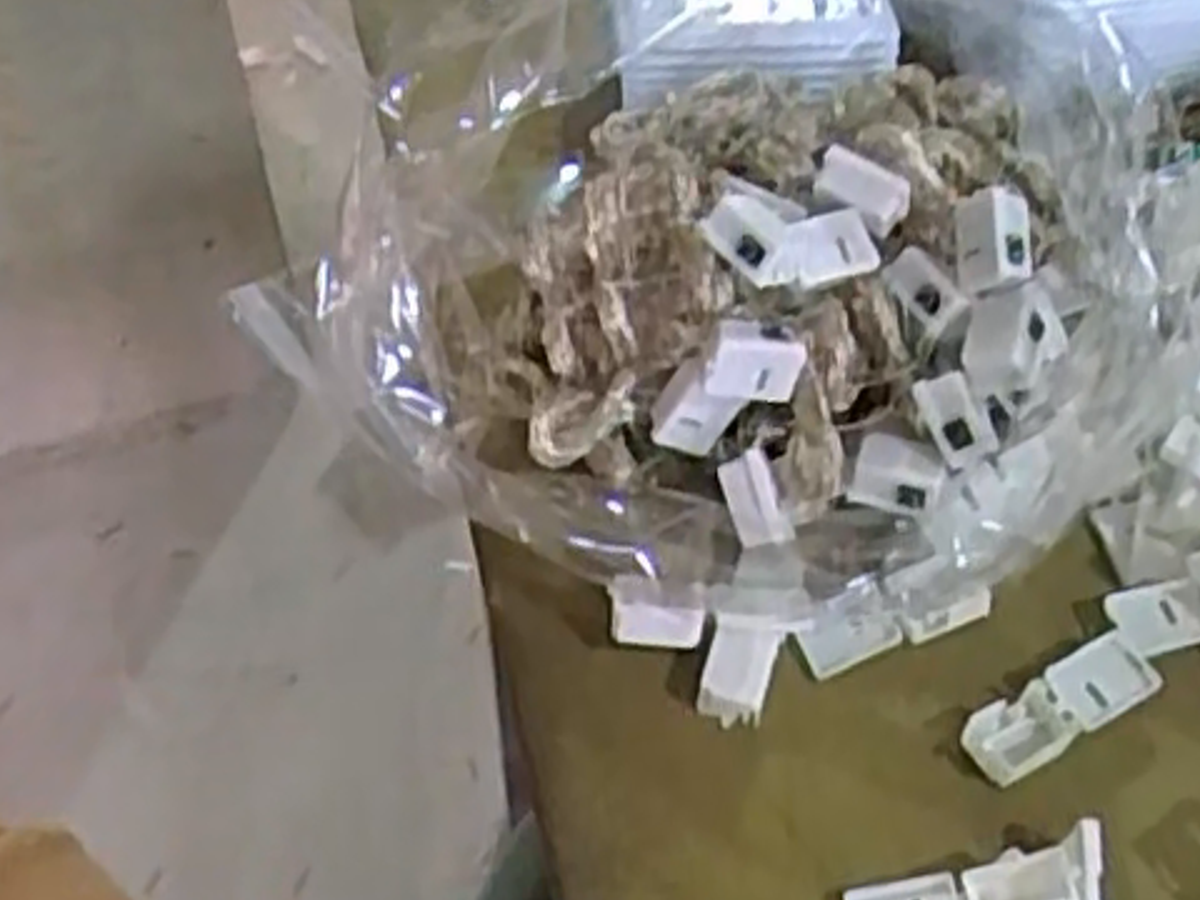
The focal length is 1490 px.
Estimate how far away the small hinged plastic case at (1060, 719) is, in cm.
40.0
